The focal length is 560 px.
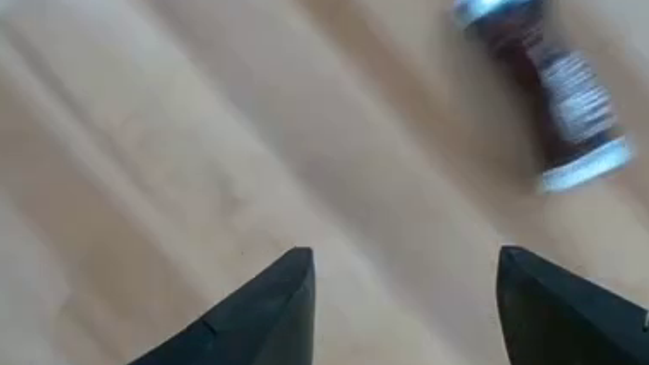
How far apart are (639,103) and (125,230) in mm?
201

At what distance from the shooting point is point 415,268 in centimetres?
21.3

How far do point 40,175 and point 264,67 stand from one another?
98 millimetres

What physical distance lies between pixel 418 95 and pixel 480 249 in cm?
6.3

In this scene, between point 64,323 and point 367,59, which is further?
point 64,323

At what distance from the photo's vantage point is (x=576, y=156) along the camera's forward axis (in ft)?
0.629

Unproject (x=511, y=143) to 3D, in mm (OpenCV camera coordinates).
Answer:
(70, -15, 204)

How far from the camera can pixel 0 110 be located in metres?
0.221

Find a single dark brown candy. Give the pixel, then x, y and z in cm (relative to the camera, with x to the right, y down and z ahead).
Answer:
(543,72), at (7.8, -3.9, 19.1)

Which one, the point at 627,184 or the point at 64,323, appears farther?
the point at 64,323

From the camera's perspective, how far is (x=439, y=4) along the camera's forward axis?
201 millimetres

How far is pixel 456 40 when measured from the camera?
0.662ft

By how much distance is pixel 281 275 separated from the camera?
91mm

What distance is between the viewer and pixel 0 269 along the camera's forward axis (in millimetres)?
228

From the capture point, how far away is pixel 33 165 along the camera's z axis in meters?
0.223

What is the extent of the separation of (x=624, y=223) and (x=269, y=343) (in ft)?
0.587

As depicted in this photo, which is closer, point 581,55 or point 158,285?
point 581,55

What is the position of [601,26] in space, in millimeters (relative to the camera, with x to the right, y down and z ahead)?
(102, -57, 196)
